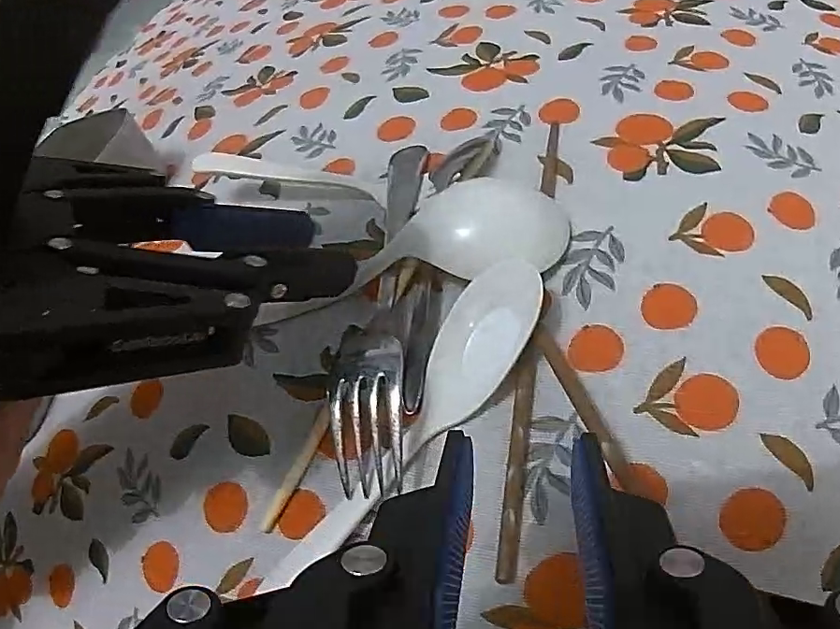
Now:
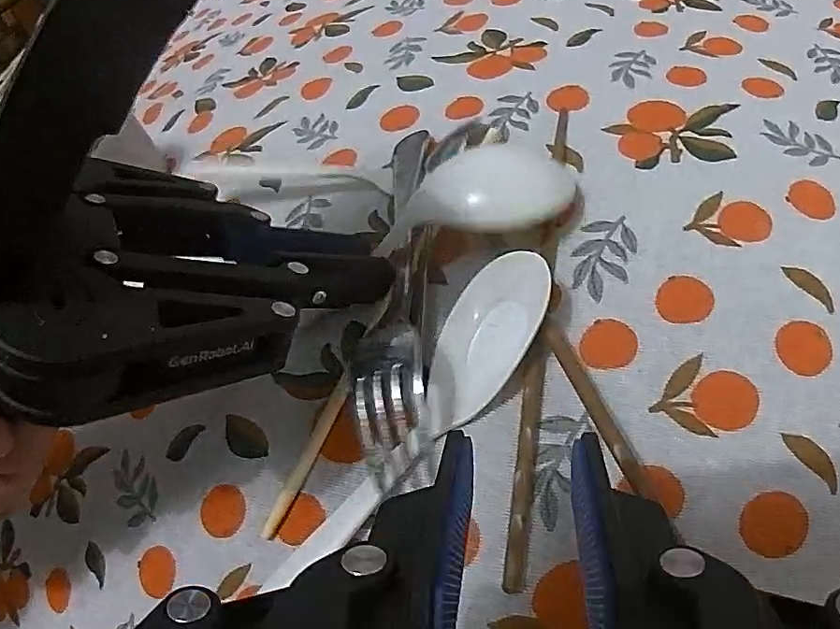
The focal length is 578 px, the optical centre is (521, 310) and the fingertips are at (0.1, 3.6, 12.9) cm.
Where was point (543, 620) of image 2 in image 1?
[535, 609]
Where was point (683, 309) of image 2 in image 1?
[667, 316]
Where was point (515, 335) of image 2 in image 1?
[508, 339]
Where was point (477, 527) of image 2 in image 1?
[474, 525]
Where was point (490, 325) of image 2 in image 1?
[484, 330]
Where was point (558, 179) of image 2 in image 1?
[549, 191]
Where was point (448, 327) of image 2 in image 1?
[444, 332]
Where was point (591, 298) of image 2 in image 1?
[580, 305]
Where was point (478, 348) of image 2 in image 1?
[473, 351]
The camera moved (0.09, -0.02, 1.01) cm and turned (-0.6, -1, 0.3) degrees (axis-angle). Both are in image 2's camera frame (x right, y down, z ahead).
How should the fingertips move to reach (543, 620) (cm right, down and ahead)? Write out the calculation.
In image 1: (535, 609)
Lens distortion: too large to triangulate
Depth: about 14.7 cm
Right of the camera: about 0.6 cm
Down from the camera: about 8.8 cm
Offset = (right, down, depth) - fingertips = (0.6, 8.8, 14.7) - (0.1, 3.6, 12.9) = (0.5, 5.2, 1.8) cm
Between the fingers? no
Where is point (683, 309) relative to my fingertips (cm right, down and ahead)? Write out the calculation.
In image 1: (667, 316)
Lens distortion: small
Without the rotation = (667, 316) rotated by (0.6, 1, -0.3) degrees = (678, 309)
Disparity in x = 678 - 683 = -5 px, too small to triangulate
Depth: about 19.5 cm
Right of the camera = (x - centre x) * depth / focal length = (683 - 521) * 19.5 / 578 = 5.5 cm
Down from the camera = (y - centre y) * depth / focal length = (309 - 310) * 19.5 / 578 = 0.0 cm
Offset = (right, down, depth) - fingertips = (5.5, 0.0, 19.5) - (0.1, 3.6, 12.9) = (5.4, -3.6, 6.6) cm
Between the fingers? no
